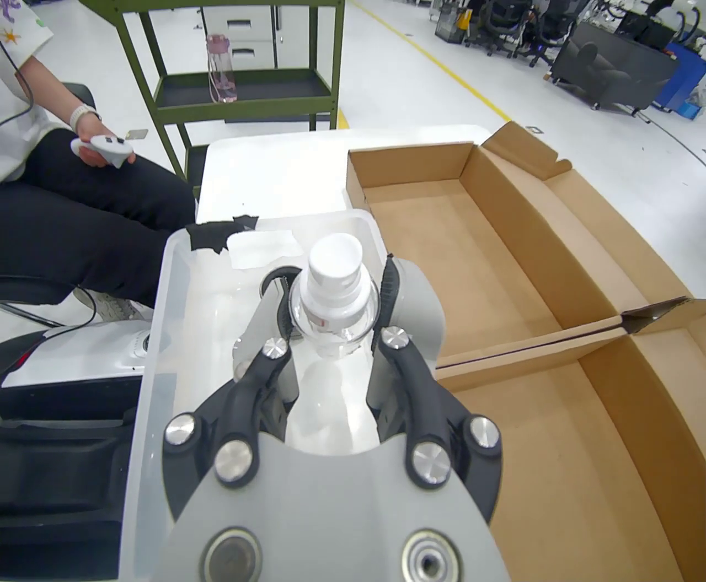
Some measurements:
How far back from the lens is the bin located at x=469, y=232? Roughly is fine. 0.38 meters.
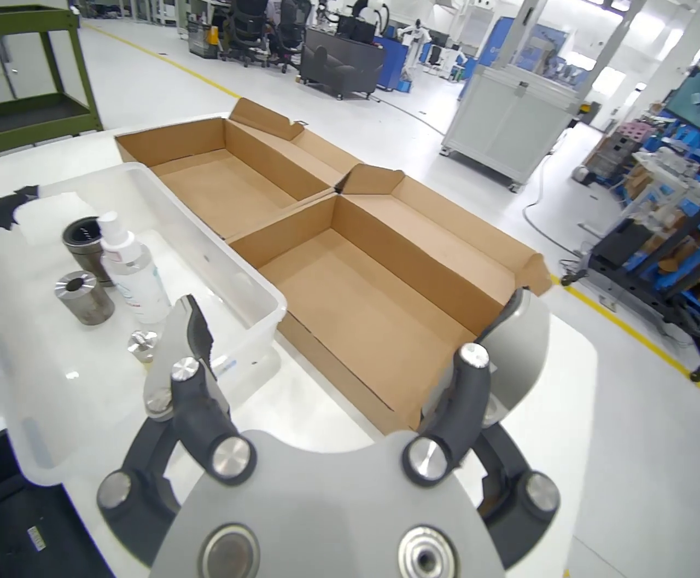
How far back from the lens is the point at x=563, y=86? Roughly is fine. 1.70 meters.
